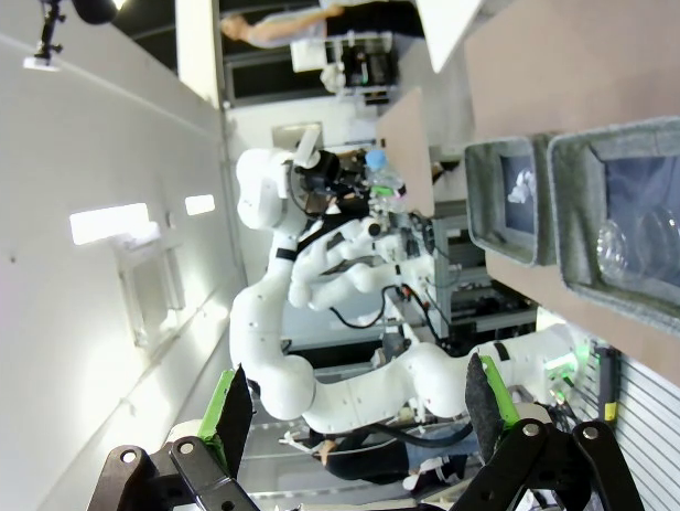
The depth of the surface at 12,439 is 112.7 cm.
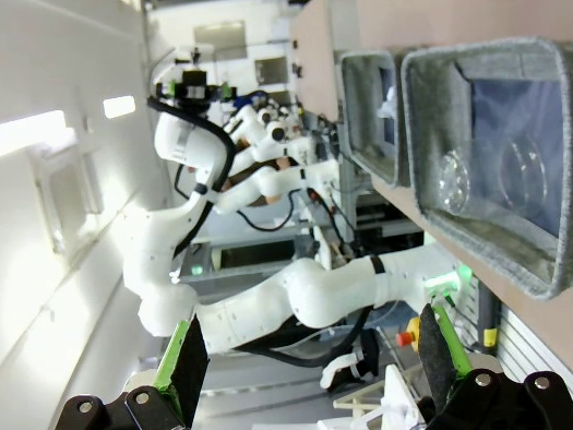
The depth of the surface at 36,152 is 232.8 cm.
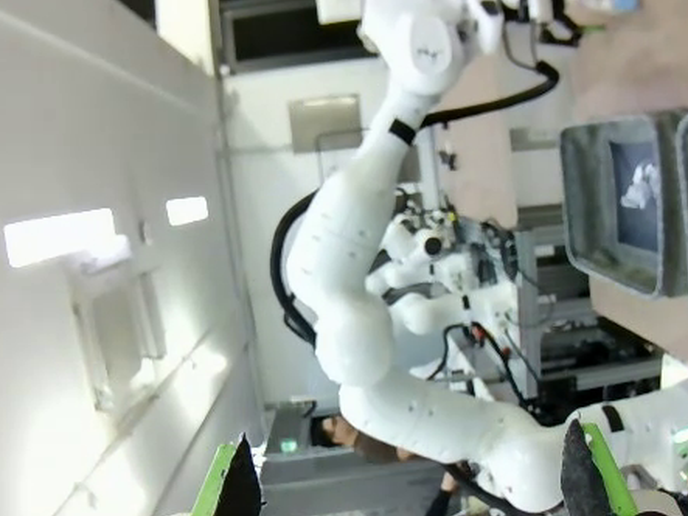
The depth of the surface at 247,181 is 592.9 cm.
